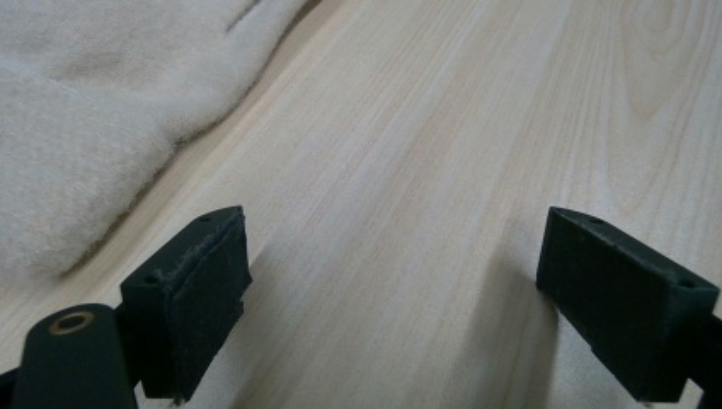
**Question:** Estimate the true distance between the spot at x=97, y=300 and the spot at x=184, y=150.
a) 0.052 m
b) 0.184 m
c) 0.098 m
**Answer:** a)

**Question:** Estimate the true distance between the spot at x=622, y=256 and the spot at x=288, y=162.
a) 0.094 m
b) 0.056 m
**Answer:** a)

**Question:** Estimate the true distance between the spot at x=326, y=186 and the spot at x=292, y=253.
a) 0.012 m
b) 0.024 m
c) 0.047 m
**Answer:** b)

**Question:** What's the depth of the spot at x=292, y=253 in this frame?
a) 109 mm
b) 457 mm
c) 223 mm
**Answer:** a)

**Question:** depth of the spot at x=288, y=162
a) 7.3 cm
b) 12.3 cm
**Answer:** b)

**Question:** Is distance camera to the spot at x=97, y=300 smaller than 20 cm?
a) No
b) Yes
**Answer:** b)

